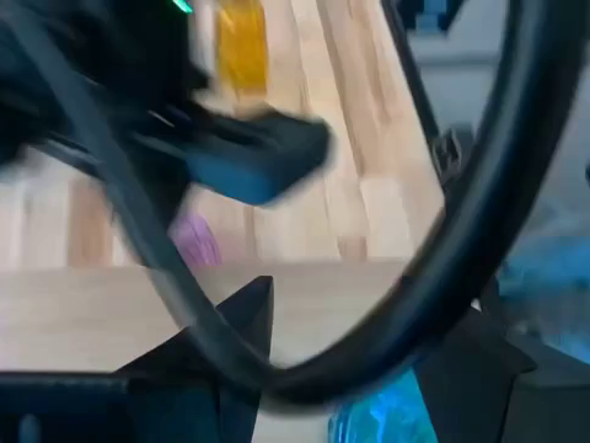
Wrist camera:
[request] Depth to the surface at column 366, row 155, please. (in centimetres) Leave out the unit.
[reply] 46.7
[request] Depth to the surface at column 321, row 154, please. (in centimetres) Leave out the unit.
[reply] 16.3
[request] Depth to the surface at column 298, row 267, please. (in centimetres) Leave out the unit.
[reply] 25.3
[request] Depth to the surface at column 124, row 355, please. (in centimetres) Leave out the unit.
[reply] 22.5
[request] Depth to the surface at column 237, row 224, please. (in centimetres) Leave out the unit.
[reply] 42.0
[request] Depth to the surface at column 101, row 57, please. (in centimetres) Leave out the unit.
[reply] 15.0
